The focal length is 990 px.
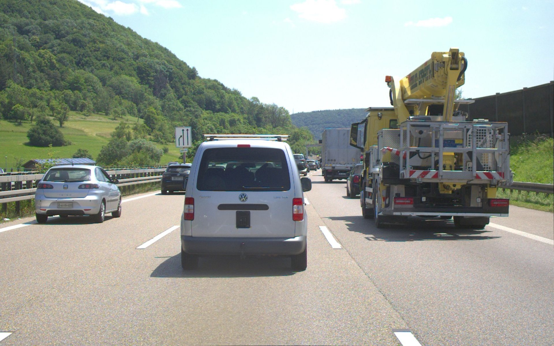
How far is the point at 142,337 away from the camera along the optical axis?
8.58 m

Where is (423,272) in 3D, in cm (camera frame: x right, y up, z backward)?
(201, -138, -1338)

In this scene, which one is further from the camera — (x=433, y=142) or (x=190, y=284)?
(x=433, y=142)

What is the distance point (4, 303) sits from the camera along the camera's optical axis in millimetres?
10432

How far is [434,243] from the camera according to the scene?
59.9ft

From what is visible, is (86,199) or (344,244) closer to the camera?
(344,244)

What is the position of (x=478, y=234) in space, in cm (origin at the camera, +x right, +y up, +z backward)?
(415, -132, -2015)

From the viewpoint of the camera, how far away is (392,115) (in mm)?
25929

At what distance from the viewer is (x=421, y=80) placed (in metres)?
26.3

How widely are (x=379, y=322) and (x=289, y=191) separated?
3909mm

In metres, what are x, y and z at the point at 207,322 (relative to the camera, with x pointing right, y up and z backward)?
(-0.63, -1.42, -9.21)

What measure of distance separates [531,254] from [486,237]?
339cm

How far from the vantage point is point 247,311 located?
9934mm

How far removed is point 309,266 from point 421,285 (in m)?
1.72

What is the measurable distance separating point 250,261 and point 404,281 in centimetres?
198

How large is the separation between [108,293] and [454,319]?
4.14 m

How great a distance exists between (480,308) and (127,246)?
8.58 meters

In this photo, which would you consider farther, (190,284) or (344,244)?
(344,244)

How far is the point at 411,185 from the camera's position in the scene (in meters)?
21.1

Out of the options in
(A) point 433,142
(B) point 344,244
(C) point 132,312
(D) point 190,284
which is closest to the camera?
(C) point 132,312

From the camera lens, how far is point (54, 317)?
31.7 feet

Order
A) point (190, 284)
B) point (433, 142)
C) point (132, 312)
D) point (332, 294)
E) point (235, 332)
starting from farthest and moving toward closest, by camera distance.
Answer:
point (433, 142)
point (190, 284)
point (332, 294)
point (132, 312)
point (235, 332)

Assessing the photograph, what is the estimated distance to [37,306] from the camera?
10.3m
